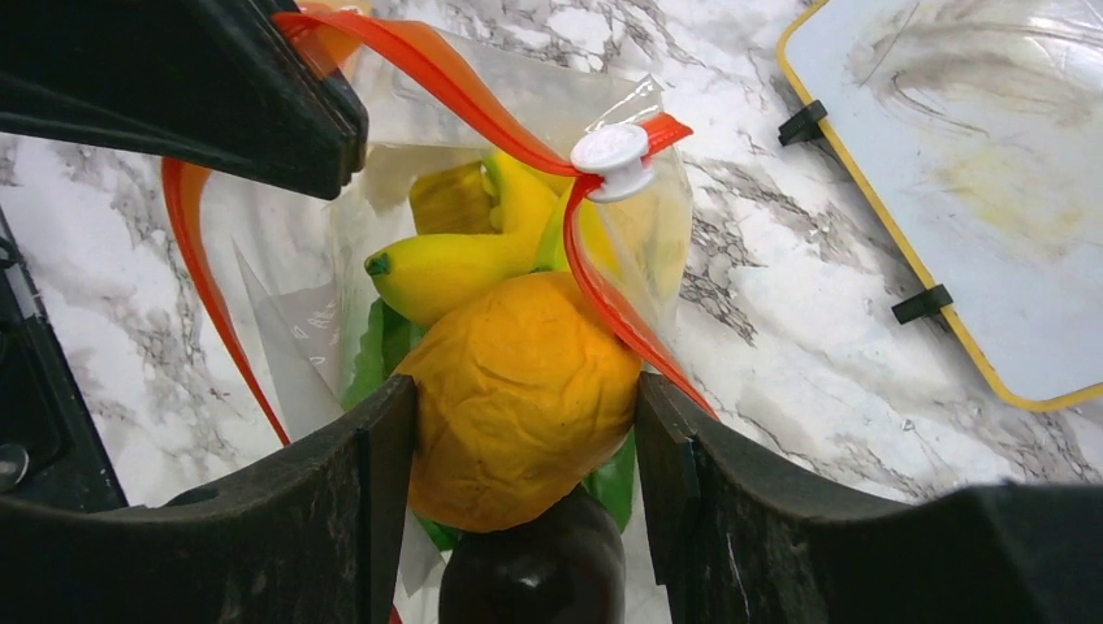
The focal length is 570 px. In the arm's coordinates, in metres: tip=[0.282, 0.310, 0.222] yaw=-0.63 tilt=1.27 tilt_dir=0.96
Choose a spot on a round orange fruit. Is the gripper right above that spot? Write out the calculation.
Round orange fruit: pixel (520, 397)
Going straight down, the gripper lands at: (529, 385)
Offset right in the picture ≈ -0.001 m
Offset up in the picture ≈ -0.009 m
Picture right, in the arm's axes = (cos(yaw), sin(yaw)) = (cos(-0.63), sin(-0.63)) = (0.808, -0.589)
Picture up, in the arm's axes = (-sin(yaw), cos(yaw)) = (0.589, 0.808)
Move = offset right · picture right + offset up · picture up = -0.001 · (0.808, -0.589) + (-0.009) · (0.589, 0.808) = (-0.006, -0.007) m
Target = tip + move = (0.282, 0.310) + (-0.006, -0.007) = (0.276, 0.303) m
Length of the move = √((-0.006)² + (-0.007)²) = 0.009 m
Lined up (within 0.02 m)? 0.009 < 0.02, so yes
